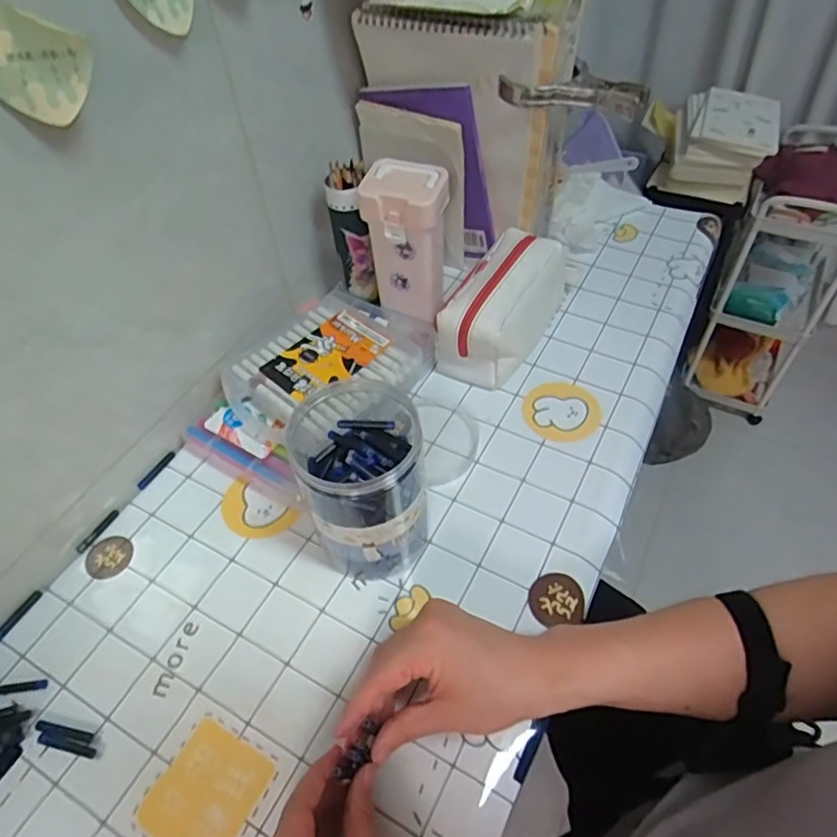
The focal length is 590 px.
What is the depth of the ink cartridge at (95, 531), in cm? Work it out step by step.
Edges: (118, 510), (77, 552)
True size ≈ 5.4 cm
Size in the image = √((118 - 77)² + (552 - 510)²) = 59 px
Distance = focal length × true size / size in the image = 590 × 5.4 / 59 = 54.0 cm
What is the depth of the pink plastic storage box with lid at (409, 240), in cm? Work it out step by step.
Edges: (406, 161), (396, 312)
True size ≈ 16.3 cm
Size in the image = √((406 - 396)² + (312 - 161)²) = 151 px
Distance = focal length × true size / size in the image = 590 × 16.3 / 151 = 63.7 cm
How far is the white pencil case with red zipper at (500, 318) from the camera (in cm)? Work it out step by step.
Edges: (553, 240), (451, 376)
True size ≈ 19.2 cm
Size in the image = √((553 - 451)² + (376 - 240)²) = 170 px
Distance = focal length × true size / size in the image = 590 × 19.2 / 170 = 66.6 cm
